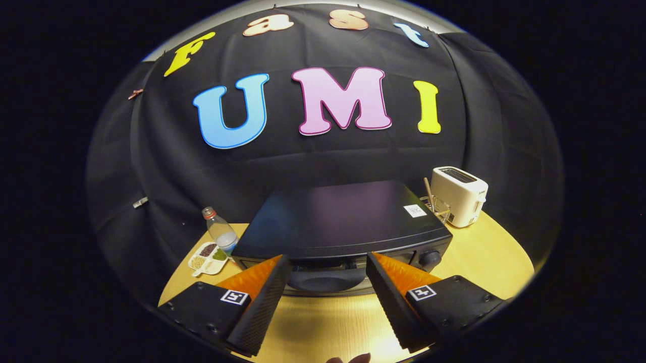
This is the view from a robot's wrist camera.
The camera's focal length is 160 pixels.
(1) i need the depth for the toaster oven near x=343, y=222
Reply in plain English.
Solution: The camera sees the toaster oven near x=343, y=222 at a depth of 10.2 in.
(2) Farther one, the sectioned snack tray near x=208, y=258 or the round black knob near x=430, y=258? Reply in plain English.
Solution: Out of the sectioned snack tray near x=208, y=258 and the round black knob near x=430, y=258, the one further from the camera is the sectioned snack tray.
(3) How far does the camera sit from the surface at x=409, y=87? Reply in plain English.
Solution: From the viewpoint of this photo, the surface at x=409, y=87 is 20.1 in away.
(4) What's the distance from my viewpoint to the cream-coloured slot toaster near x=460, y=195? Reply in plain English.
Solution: Looking through the camera, the cream-coloured slot toaster near x=460, y=195 is about 15.3 in away.
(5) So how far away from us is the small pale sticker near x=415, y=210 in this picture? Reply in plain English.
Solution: Measured from the camera, the small pale sticker near x=415, y=210 is 10.2 in away.
